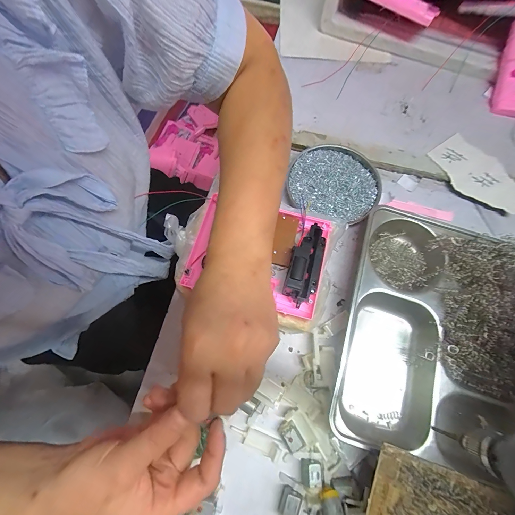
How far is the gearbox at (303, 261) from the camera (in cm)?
31.8
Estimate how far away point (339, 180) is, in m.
0.38
